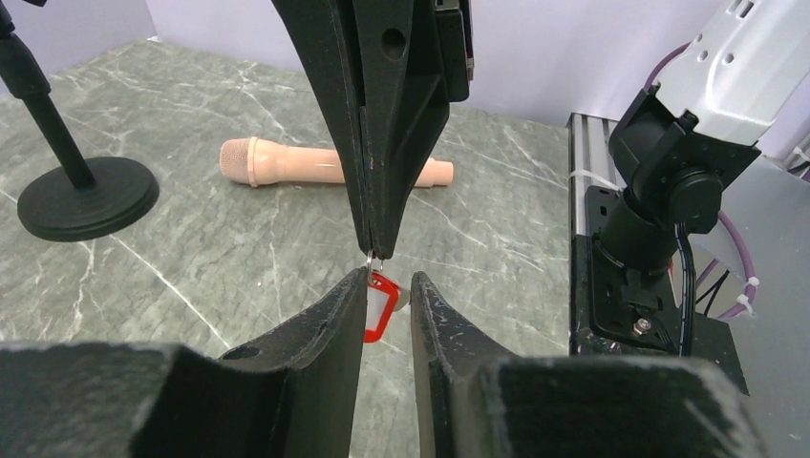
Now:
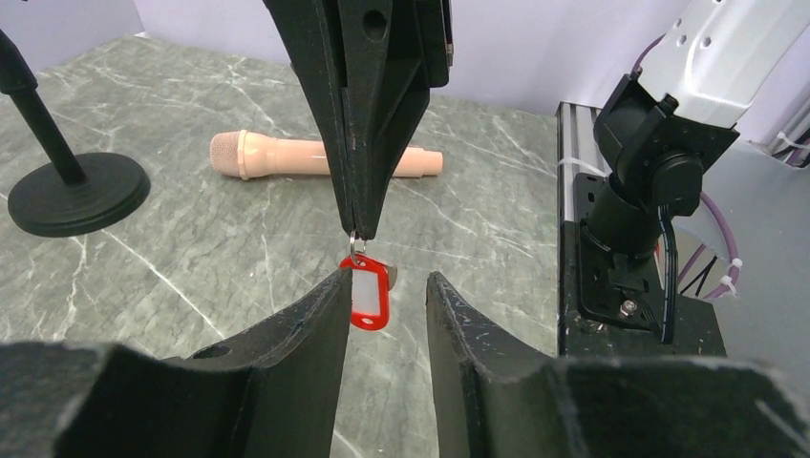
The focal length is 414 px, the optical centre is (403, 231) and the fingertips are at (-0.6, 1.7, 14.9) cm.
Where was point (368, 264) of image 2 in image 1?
[383, 284]
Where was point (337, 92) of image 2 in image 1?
[355, 111]
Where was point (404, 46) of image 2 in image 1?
[423, 62]
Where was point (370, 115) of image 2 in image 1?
[388, 134]
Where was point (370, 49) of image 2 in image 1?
[388, 68]
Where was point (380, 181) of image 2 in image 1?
[398, 200]
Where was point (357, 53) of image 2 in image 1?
[376, 72]
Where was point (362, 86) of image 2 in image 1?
[380, 105]
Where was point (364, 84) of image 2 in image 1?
[382, 103]
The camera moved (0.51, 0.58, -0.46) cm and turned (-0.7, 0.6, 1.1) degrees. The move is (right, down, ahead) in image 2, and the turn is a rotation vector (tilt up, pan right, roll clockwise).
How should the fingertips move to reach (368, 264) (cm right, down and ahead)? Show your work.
Match in image 1: (383, 284)
Lens distortion: small
With the camera's turn undone = (383, 284) rotated by (0.7, -0.6, -1.1) degrees = (380, 279)
Disparity in y = 279 - 264 = 15 px
Pixels from centre = 279 - 231 = 48 px
Depth = (focal length · move down - pixels from centre · move ahead) / disparity = (414 · 0.58 - 48 · (-0.46)) / 15 = (240.12 - (-22.08)) / 15 = 262.2 / 15 = 17.5 cm
Right of the camera = (x - centre x) · depth / focal length = (368 - 403) · 17.5 / 414 = -1.5 cm
Down from the camera = (y - centre y) · depth / focal length = (264 - 231) · 17.5 / 414 = 1.4 cm
Offset = (right, down, depth) - fingertips = (-1.5, 1.4, 17.5) - (-0.6, 1.7, 14.9) = (-0.9, -0.3, 2.6) cm
Between the fingers? no
